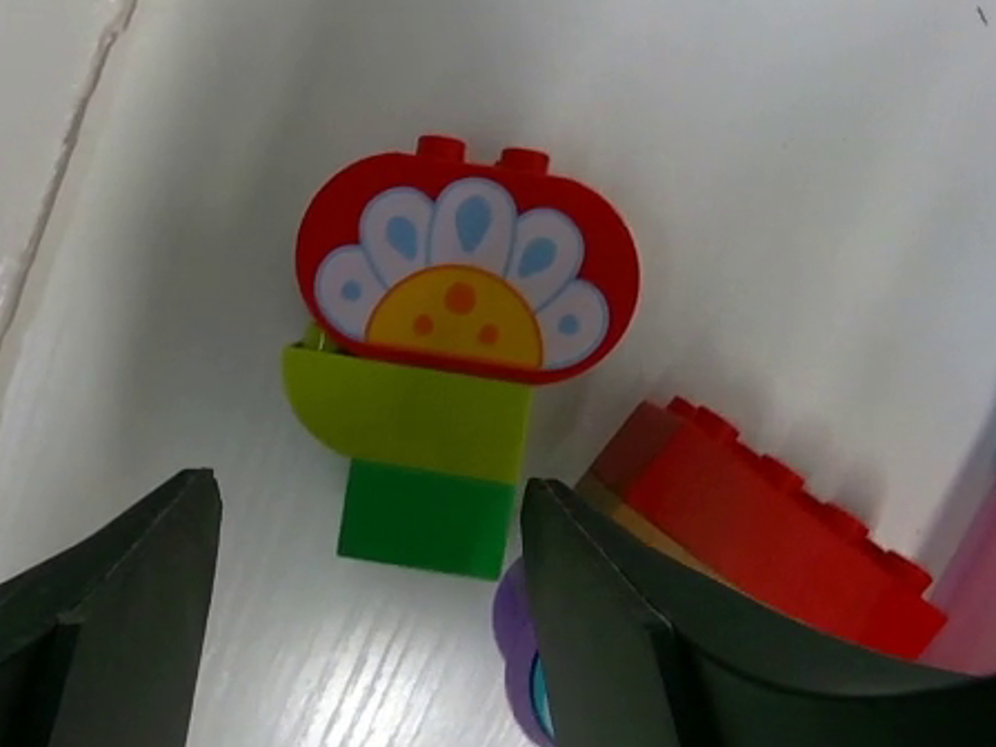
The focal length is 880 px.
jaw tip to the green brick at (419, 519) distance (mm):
20
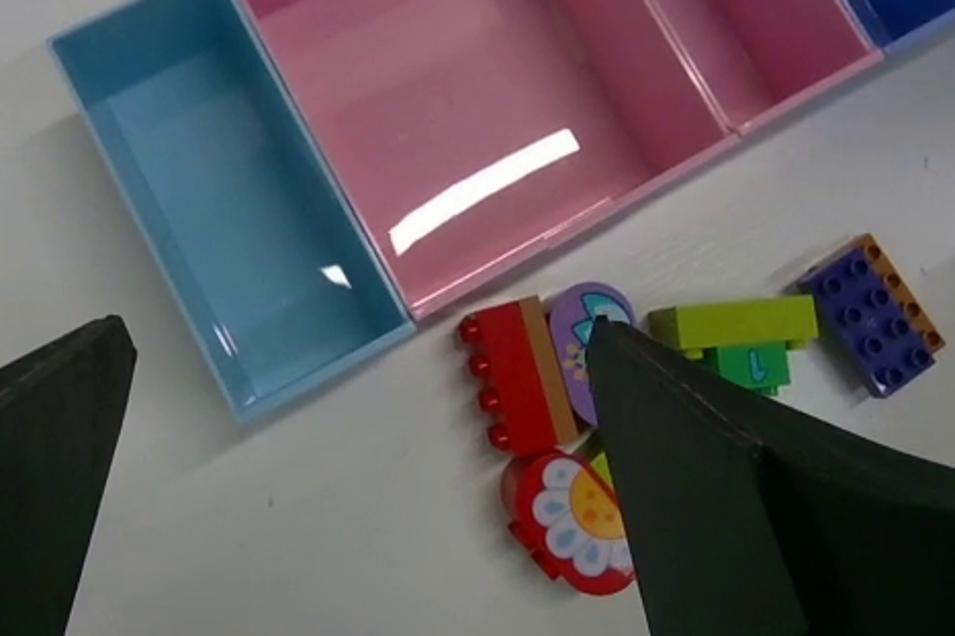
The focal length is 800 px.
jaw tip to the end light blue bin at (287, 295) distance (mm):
222
